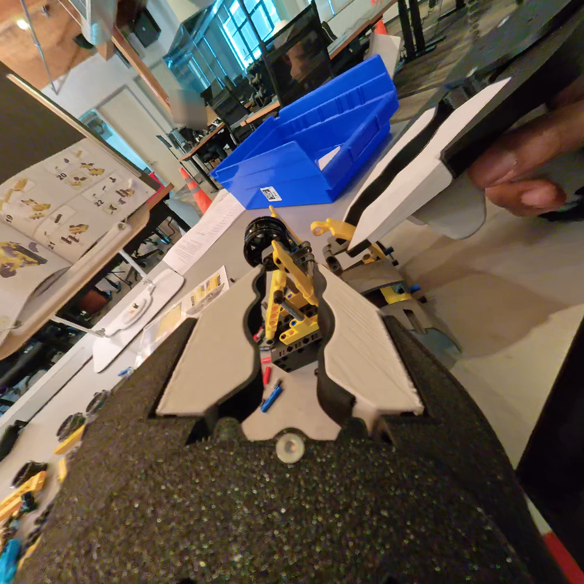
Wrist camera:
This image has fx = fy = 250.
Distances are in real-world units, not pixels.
So how far is the spot at pixel (170, 527) from the spot at pixel (273, 106)?
=> 2.41 metres.
Figure out whether the spot at pixel (229, 321) or the spot at pixel (296, 55) is nearer the camera.
=> The spot at pixel (229, 321).
Could you estimate how far the spot at pixel (170, 527) is from the camera?
=> 0.04 metres.
depth check: the spot at pixel (437, 47) vs the spot at pixel (273, 106), which is farther
=> The spot at pixel (437, 47).
Check which of the spot at pixel (233, 288) and the spot at pixel (164, 222) is farther from the camera.
=> The spot at pixel (164, 222).
How far apart are the spot at pixel (164, 222) and the spot at pixel (229, 321) in real space, point to point?
=> 4.72 metres.
Find the distance between the spot at pixel (296, 55) and the spot at pixel (437, 47).
=> 2.40 metres.
